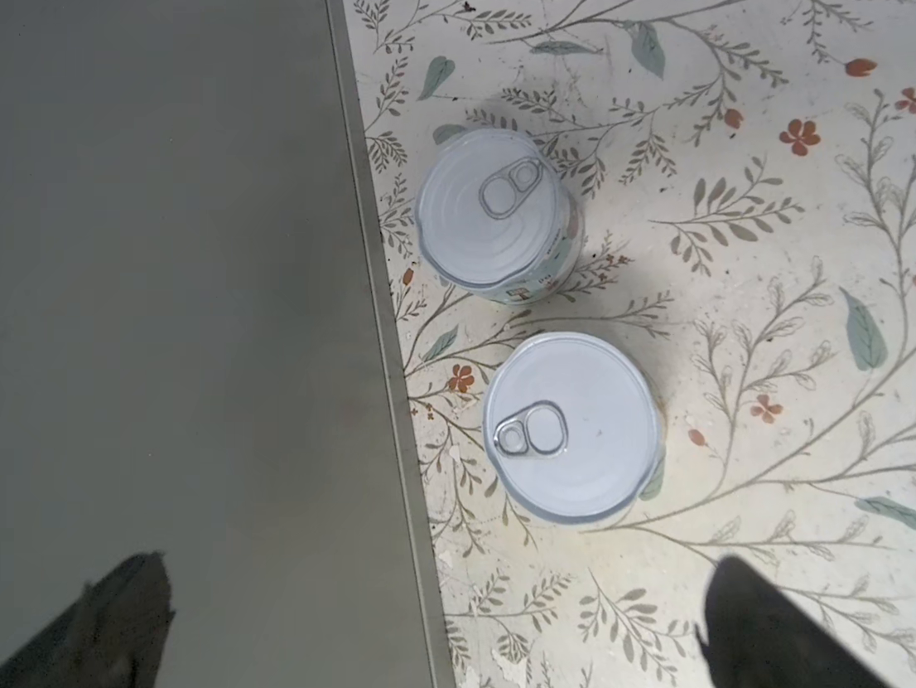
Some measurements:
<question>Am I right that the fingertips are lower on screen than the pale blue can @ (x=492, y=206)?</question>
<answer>Yes.</answer>
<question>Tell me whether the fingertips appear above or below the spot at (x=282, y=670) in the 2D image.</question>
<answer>In the 2D image, the fingertips are above the spot at (x=282, y=670).</answer>
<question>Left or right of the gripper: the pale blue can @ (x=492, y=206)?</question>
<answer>Horizontally, the pale blue can @ (x=492, y=206) is offset from the gripper to the right.</answer>
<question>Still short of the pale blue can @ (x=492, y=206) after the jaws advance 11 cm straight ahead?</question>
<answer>Yes</answer>
